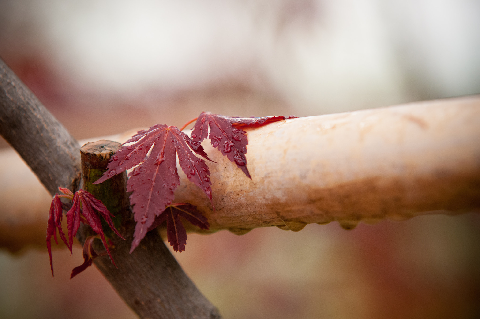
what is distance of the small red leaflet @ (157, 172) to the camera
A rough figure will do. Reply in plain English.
Looking through the camera, the small red leaflet @ (157, 172) is about 13 centimetres away.
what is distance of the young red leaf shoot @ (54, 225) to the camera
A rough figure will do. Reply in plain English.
Looking through the camera, the young red leaf shoot @ (54, 225) is about 13 centimetres away.
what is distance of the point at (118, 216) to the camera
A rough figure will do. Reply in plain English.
Looking through the camera, the point at (118, 216) is about 15 centimetres away.
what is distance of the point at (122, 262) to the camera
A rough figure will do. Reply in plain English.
Looking through the camera, the point at (122, 262) is about 16 centimetres away.
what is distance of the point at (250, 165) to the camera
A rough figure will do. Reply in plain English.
Looking through the camera, the point at (250, 165) is about 14 centimetres away.
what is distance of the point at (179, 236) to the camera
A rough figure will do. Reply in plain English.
Looking through the camera, the point at (179, 236) is about 14 centimetres away.
